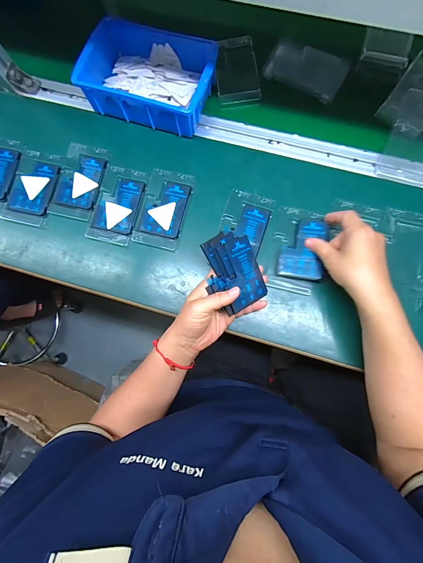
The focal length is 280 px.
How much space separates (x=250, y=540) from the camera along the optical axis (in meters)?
0.20

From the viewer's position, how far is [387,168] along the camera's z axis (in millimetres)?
437

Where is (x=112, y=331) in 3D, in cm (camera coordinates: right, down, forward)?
(-43.1, 21.9, 119.9)

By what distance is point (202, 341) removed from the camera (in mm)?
375

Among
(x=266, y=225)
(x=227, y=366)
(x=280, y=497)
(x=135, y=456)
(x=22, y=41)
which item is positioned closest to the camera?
(x=280, y=497)

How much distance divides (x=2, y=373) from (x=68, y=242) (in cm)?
64.3

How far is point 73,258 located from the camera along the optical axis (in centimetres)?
44.3

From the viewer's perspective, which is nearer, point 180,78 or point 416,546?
point 416,546

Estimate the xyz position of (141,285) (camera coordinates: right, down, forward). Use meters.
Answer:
(-0.109, 0.007, 0.431)

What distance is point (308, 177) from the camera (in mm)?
442

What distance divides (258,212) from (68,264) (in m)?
0.31

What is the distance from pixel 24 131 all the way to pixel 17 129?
0.49 inches

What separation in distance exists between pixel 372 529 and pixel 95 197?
502 millimetres

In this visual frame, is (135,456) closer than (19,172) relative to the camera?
Yes

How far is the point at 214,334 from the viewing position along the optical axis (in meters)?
0.38

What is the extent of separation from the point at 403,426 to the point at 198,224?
37.3 cm

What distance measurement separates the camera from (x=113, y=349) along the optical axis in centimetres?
120.0

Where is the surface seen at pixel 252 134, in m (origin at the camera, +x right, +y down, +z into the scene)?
(0.070, -0.249, 0.466)

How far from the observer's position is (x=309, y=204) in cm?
42.5

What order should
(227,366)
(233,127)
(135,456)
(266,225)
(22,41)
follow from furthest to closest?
(22,41)
(227,366)
(233,127)
(266,225)
(135,456)

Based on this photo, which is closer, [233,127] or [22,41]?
[233,127]

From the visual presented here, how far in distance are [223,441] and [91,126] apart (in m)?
0.52

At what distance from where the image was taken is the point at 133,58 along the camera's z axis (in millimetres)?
464
